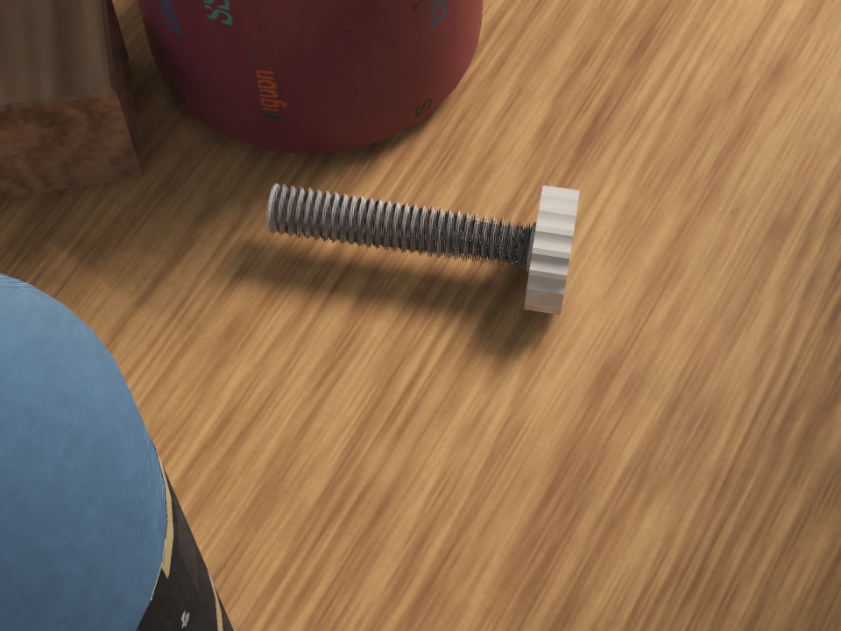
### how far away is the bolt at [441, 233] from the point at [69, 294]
About 9.0cm apart.

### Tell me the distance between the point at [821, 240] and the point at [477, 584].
12.0cm

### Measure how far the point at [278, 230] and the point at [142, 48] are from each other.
That's roughly 7.5cm.

